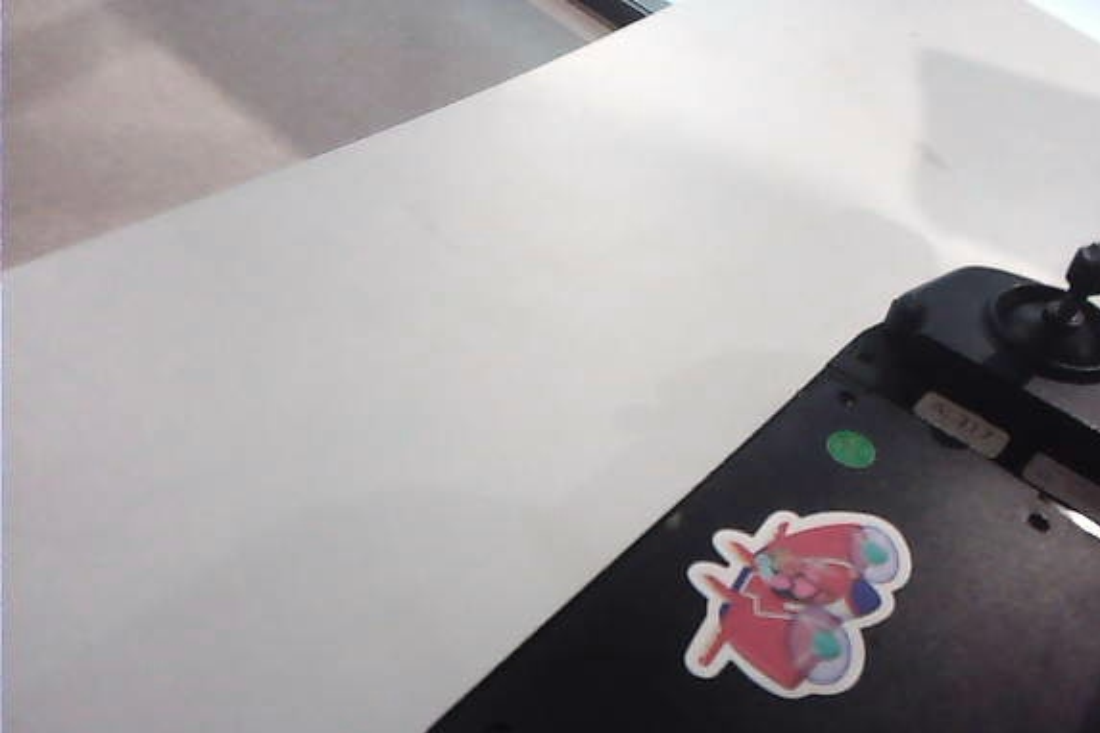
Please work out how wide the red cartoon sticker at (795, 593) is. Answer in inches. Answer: 1.4 in
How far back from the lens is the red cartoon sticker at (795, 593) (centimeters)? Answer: 15.9 cm
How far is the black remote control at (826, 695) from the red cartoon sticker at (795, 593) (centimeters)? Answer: 2.0 cm
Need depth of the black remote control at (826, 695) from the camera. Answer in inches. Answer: 5.8 in
